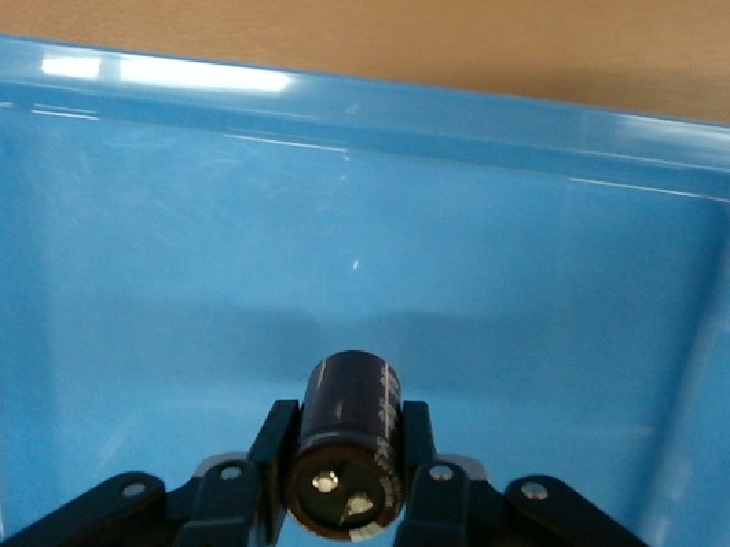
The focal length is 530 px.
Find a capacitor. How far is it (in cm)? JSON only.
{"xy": [343, 495], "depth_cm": 12.3}
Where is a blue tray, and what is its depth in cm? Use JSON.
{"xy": [168, 231], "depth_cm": 19.8}
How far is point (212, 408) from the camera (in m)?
0.218
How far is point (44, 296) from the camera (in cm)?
20.5
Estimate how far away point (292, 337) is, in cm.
20.9
